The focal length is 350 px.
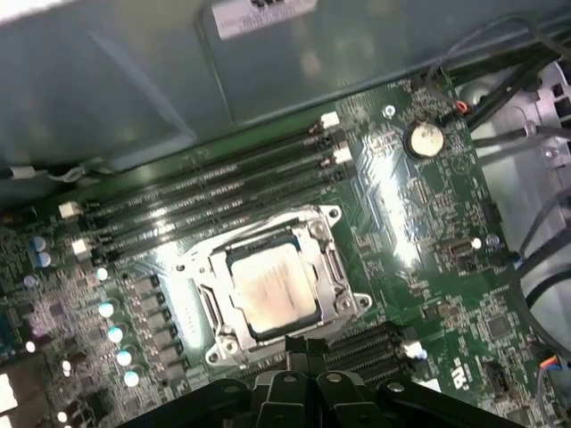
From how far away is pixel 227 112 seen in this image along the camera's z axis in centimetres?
17.5

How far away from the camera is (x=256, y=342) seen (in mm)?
204

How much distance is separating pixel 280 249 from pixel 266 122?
7.5cm

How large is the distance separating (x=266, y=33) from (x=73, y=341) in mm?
198

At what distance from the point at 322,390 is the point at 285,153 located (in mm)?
137

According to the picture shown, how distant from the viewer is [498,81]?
0.764ft

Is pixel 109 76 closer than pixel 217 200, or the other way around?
pixel 109 76

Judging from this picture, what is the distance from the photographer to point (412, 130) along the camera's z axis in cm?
21.0

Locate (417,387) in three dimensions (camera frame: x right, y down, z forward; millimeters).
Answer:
(40, 52, 107)

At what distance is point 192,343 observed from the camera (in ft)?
0.681

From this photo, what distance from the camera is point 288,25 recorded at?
0.112 m

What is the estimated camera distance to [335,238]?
0.696 feet

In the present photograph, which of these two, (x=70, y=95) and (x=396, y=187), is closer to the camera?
(x=70, y=95)

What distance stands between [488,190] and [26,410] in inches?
11.52

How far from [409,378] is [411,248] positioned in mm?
76

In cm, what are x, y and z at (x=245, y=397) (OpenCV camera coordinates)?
(-1.2, 5.4, 10.6)

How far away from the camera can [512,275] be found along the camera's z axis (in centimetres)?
21.9

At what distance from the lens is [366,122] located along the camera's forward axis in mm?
213

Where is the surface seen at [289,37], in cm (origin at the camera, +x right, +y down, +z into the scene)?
(0.1, -6.2, 12.0)

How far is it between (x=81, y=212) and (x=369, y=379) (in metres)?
0.190

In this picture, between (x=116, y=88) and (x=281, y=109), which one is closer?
(x=116, y=88)
